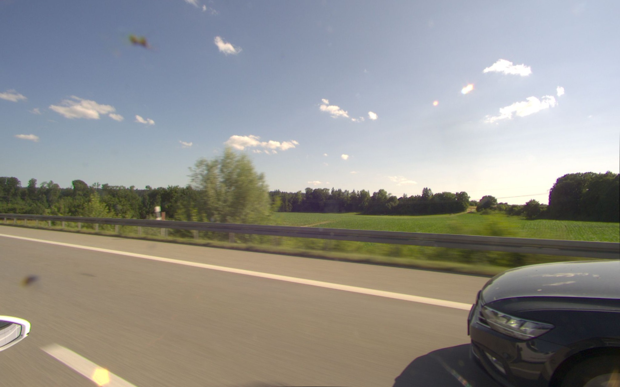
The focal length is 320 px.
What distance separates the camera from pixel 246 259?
8.23 metres

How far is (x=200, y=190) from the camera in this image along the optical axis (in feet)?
60.0

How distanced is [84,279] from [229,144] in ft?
50.5

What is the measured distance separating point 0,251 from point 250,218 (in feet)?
31.8

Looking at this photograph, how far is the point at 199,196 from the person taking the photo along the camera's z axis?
19.0 m

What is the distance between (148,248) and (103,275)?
12.8ft

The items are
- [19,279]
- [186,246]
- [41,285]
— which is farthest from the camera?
[186,246]

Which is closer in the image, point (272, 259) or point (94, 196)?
point (272, 259)

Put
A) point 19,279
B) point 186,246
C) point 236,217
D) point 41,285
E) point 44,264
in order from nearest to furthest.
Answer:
point 41,285, point 19,279, point 44,264, point 186,246, point 236,217

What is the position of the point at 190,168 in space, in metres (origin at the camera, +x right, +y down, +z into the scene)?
(-7.25, -1.82, 19.17)

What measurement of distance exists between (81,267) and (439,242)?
8275mm

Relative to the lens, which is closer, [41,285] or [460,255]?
[41,285]

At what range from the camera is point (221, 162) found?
66.2 feet

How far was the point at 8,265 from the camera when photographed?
297 inches

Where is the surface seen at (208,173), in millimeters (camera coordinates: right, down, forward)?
(-6148, -1537, 19150)

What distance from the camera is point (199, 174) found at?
19297 mm

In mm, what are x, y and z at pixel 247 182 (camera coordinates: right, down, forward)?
(-3695, -974, 18669)

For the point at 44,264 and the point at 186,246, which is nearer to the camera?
the point at 44,264

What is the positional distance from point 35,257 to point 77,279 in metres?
3.63

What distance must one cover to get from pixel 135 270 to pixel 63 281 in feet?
4.21

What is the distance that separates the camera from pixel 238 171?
66.0ft

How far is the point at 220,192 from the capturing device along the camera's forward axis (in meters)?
18.1

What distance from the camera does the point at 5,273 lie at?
663 cm
